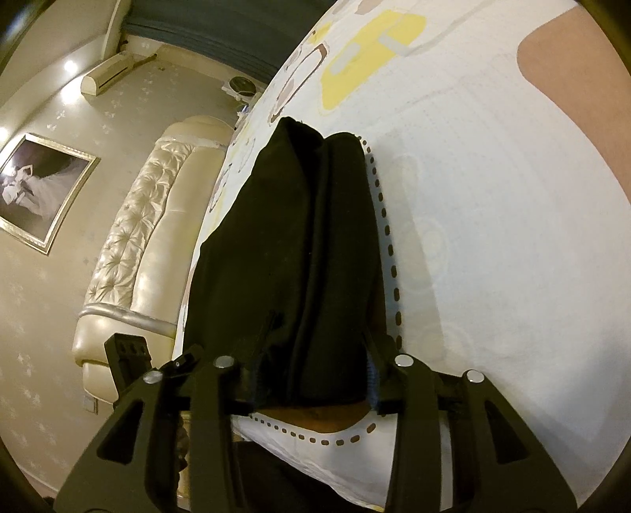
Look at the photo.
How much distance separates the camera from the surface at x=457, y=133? 10.0 centimeters.
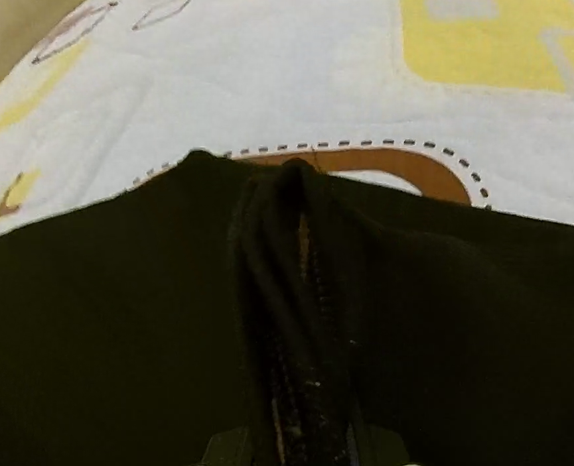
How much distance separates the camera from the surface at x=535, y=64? 23.4 centimeters.
